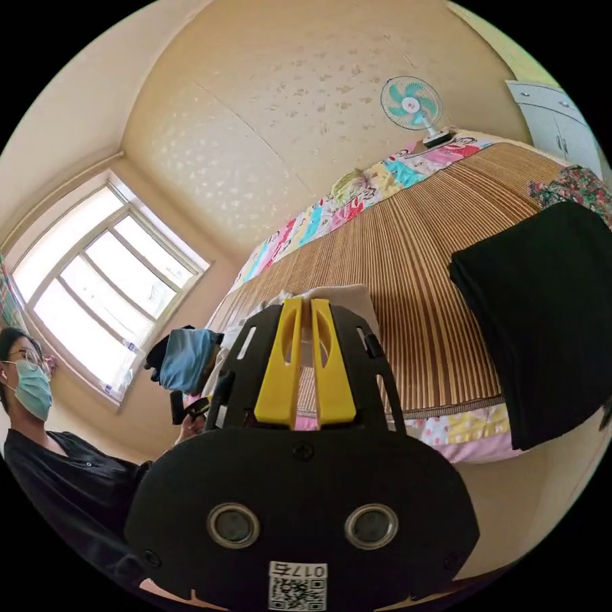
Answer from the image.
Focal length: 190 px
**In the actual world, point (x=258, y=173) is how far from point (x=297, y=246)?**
Approx. 41.6 in.

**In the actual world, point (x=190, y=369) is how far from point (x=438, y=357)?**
Approx. 38.2 in.

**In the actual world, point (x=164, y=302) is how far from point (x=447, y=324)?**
Approx. 97.2 in.

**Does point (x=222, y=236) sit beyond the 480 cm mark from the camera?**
No.

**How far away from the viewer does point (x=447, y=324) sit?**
Approx. 11.5 in.

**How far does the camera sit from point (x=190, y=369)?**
Approx. 31.2 in.

